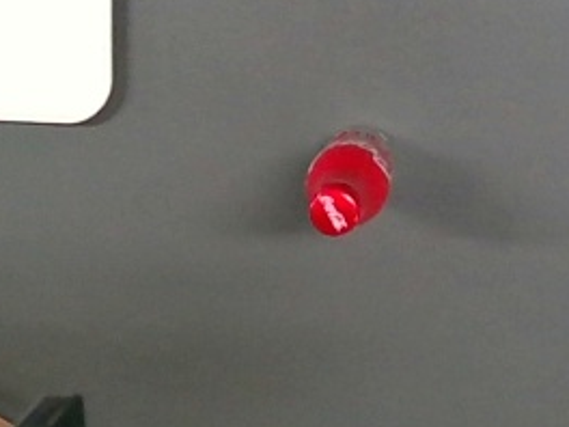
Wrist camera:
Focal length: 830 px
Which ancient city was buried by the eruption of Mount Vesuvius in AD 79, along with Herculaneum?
Pompeii

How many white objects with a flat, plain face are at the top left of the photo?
There is one white object there.

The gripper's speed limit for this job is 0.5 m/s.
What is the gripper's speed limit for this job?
The gripper's speed limit is 0.5 m/s.

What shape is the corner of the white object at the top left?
The corner is rounded.

Which lies at the greater depth: the surface at (492, 343) or the bottle at pixel (345, 188)?
the surface at (492, 343)

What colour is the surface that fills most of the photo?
Grey

